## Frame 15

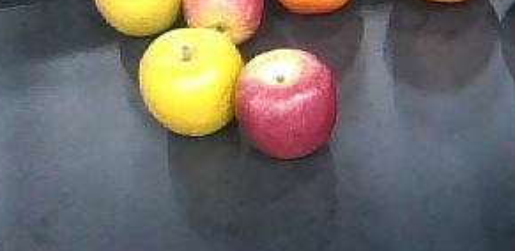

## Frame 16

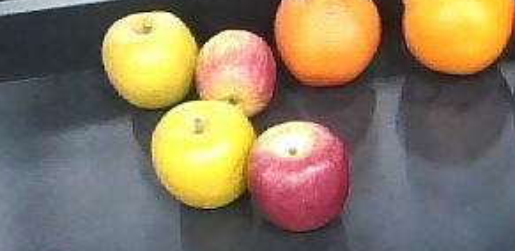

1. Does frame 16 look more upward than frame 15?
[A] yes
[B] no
[A]
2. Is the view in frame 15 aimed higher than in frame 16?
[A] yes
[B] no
[B]
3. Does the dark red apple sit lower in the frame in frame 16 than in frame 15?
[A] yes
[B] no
[A]
